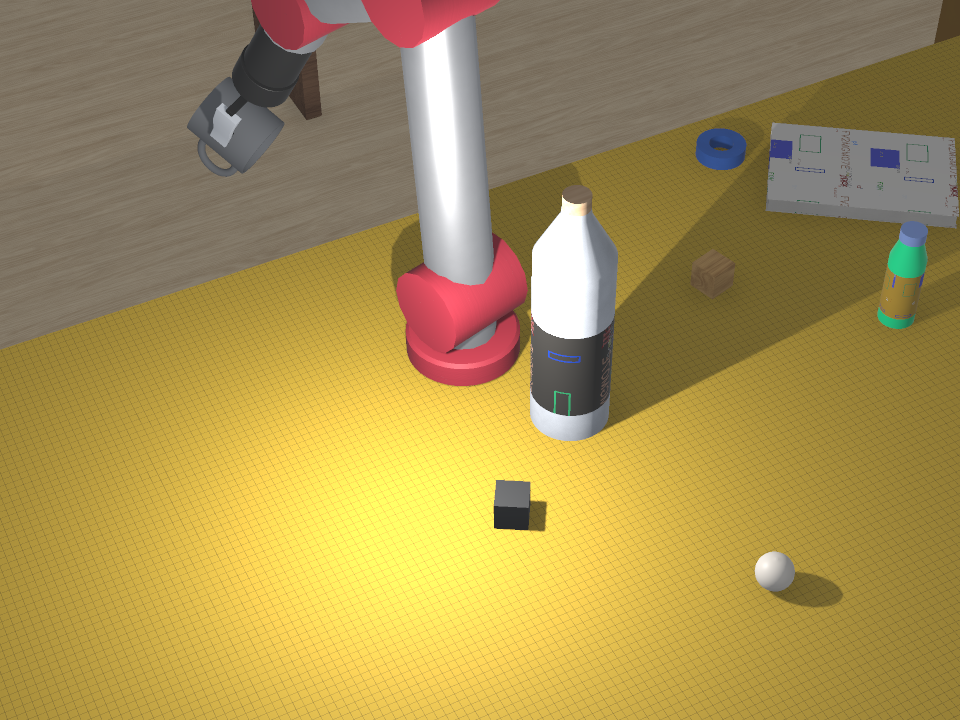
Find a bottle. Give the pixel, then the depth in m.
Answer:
(572, 321), 1.768 m

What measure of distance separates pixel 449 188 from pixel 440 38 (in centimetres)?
17.8

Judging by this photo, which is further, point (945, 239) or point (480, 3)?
point (945, 239)

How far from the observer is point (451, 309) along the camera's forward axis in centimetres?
187.2

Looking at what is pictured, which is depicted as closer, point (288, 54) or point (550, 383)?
point (550, 383)

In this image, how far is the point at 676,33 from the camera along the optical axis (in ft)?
12.365

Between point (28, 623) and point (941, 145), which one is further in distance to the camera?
point (941, 145)

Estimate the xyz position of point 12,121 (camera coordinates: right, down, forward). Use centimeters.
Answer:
(-96.6, -49.3, 356.6)

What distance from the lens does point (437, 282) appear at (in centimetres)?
187.4

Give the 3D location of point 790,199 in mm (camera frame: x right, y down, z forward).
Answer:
(388, -201, 2156)

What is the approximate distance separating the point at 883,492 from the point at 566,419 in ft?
1.135

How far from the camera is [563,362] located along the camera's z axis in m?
1.811

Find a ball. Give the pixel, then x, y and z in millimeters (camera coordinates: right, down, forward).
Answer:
(774, 571), at (293, 210, 1716)

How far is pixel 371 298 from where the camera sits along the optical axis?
2063mm

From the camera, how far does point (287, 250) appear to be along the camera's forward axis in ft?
10.712

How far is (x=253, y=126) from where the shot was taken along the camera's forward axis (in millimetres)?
2116

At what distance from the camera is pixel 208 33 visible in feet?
12.431

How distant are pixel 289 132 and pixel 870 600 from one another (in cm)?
208.2

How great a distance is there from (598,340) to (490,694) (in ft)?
1.267
